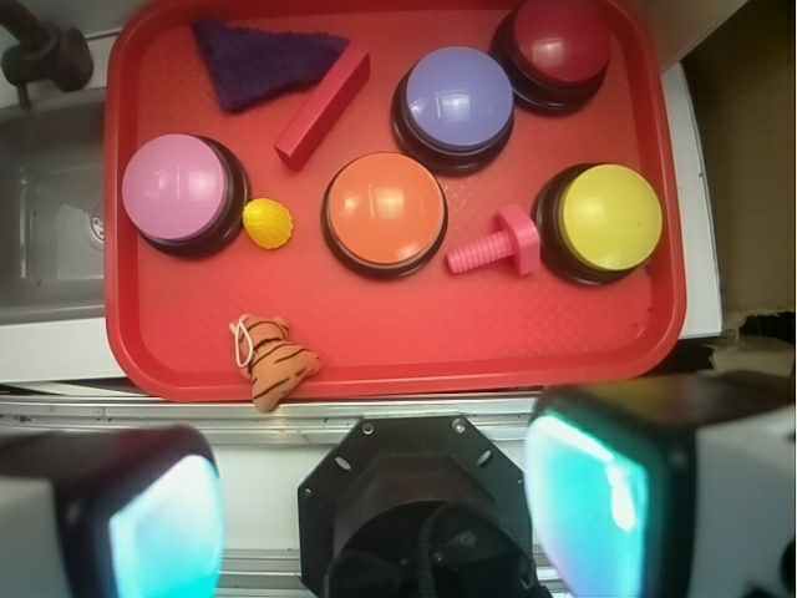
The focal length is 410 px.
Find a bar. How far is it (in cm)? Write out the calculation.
Pixel: (323, 107)
Endpoints: (283, 161), (366, 50)
Size in pixels = √((366 - 283)² + (161 - 50)²) = 139 px
True size ≈ 9.2 cm
Distance from the camera = focal length · true size / size in pixels = 410 · 9.2 / 139 = 27.1 cm
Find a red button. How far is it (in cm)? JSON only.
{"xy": [561, 44], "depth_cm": 26.3}
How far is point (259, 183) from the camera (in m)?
0.293
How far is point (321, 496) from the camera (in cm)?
26.1
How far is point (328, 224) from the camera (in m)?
0.271
